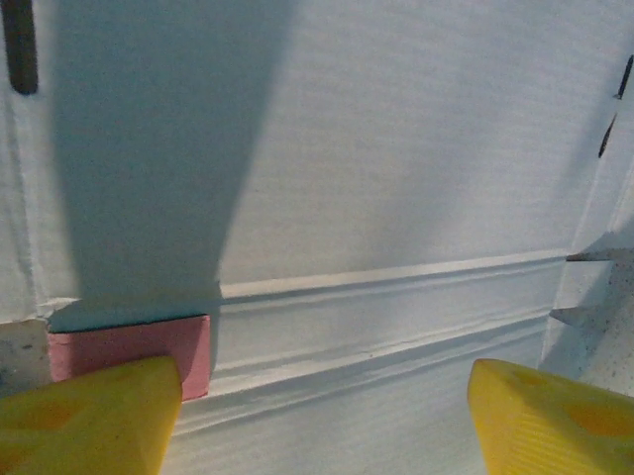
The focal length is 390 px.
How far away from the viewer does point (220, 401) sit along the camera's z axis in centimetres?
10.5

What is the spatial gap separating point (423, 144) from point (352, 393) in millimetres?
84

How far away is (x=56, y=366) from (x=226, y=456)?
5.3 cm

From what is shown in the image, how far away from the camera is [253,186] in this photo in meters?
0.10

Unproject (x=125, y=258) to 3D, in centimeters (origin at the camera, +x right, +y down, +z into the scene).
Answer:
(-4.3, 0.5, 8.6)

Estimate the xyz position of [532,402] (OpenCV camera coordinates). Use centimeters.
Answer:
(3.8, 3.0, 6.8)

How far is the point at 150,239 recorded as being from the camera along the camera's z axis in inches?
3.45

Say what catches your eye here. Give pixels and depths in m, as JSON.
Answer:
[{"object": "box", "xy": [347, 148], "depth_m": 0.108}]

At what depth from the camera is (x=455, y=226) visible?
0.14 meters

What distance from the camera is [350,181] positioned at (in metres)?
0.11

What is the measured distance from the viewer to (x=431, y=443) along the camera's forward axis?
15.5 centimetres

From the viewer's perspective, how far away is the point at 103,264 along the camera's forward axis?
3.31 inches

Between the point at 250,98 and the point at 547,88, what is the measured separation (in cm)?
11.9

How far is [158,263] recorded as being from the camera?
90 millimetres

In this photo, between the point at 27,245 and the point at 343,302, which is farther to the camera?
the point at 343,302

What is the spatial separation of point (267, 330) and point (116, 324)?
0.126 feet

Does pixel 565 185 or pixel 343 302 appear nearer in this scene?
pixel 343 302

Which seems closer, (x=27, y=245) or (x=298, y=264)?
(x=27, y=245)
